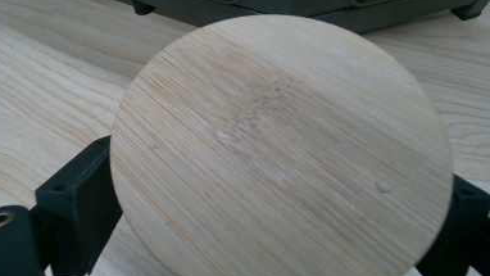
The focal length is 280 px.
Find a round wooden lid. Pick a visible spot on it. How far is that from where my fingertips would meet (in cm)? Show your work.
Where the fingertips would meet: at (239, 144), depth: about 11.2 cm
Round wooden lid: at (281, 161), depth: about 5.2 cm
Ahead = object depth - fingertip depth = 5.2 - 11.2 = -6.0 cm
Right of the fingertips: about 0.3 cm
Down from the fingertips: about 0.0 cm
Straight-line distance = sqrt(ahead^2 + right^2 + down^2) = sqrt((-6.0)^2 + 0.3^2 + 0.0^2) = 6.0 cm
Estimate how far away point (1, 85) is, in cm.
19.1
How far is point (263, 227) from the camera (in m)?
0.047
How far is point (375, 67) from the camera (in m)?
0.063
